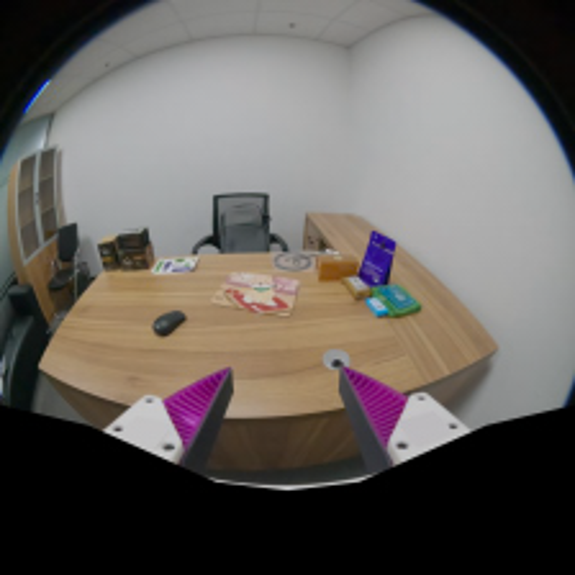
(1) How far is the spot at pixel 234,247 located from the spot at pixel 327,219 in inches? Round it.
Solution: Around 27 inches.
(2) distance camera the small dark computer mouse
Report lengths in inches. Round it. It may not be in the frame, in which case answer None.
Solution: Around 21 inches.
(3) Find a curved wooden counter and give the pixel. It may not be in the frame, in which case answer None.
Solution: 257,347
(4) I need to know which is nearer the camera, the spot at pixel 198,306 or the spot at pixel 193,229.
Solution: The spot at pixel 198,306.
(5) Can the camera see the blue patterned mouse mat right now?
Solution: No.
